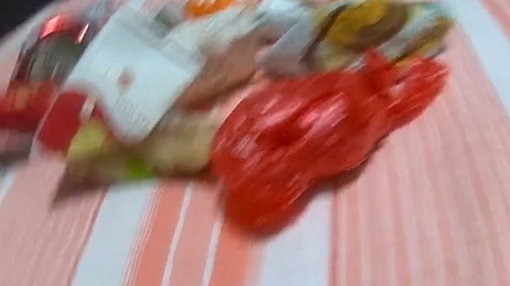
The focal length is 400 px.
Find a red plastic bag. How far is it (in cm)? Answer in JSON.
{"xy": [309, 141], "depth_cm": 14.0}
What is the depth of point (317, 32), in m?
0.19
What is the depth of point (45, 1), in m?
0.95
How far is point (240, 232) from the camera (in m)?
0.15
